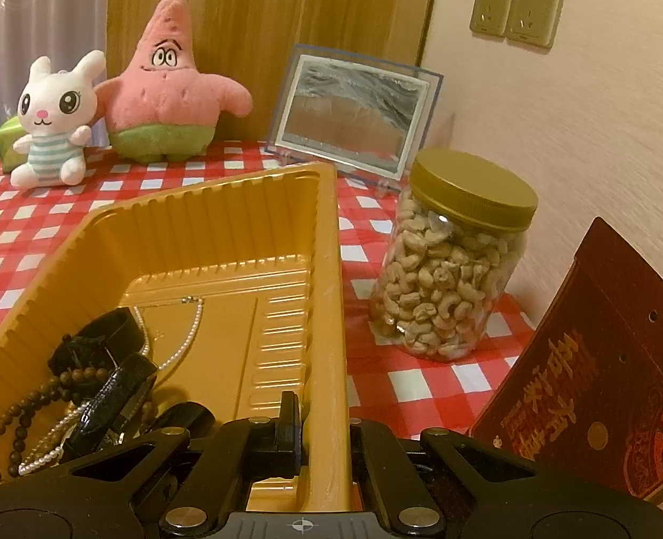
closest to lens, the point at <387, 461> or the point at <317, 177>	The point at <387, 461>
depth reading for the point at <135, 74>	0.43 m
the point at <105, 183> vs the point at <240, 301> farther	The point at <105, 183>
